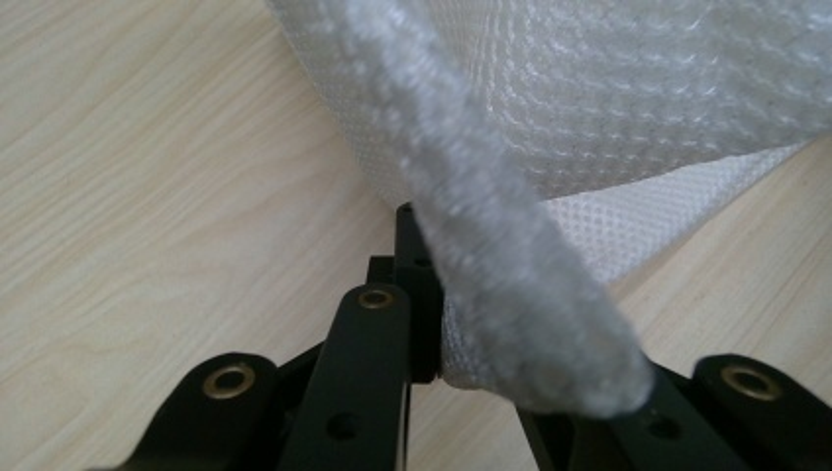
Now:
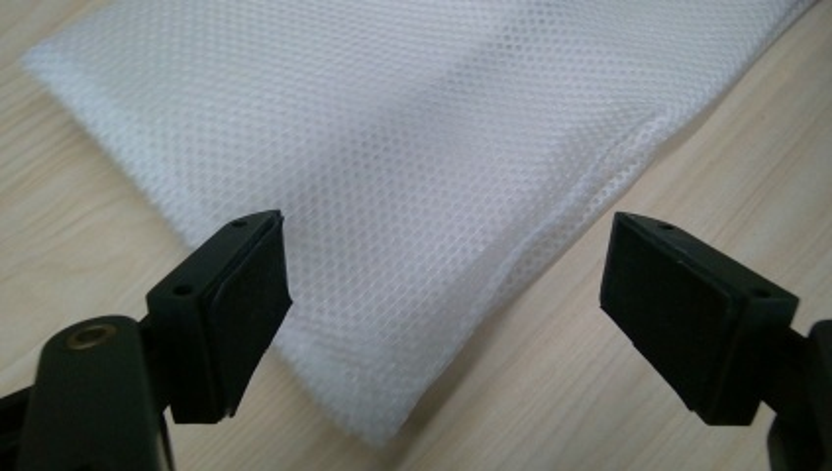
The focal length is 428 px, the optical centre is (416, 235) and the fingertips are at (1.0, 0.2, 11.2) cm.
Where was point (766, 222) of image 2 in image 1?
[817, 297]
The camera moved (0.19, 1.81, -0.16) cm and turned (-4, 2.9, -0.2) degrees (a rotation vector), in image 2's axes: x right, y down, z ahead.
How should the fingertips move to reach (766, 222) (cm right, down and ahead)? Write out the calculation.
Same point in image 1: (817, 297)
Lens distortion: small
With the camera's turn undone = (817, 297) rotated by (4, -2.9, 0.2) degrees = (775, 266)
Parallax in y = 266 − 222 = 44 px
Pixels from centre = 266 − 235 = 31 px
Depth = (focal length × move down − pixels from centre × move ahead) / parallax = (428 × 1.81 − 31 × (-0.16)) / 44 = (774.68 − (-4.96)) / 44 = 779.64 / 44 = 17.7 cm
Right of the camera ≈ 14.7 cm
Down from the camera ≈ -0.6 cm
Offset = (right, down, depth) − fingertips = (14.7, -0.6, 17.7) − (1.0, 0.2, 11.2) = (13.7, -0.8, 6.5) cm
Would closing now pinch that exact spot? no
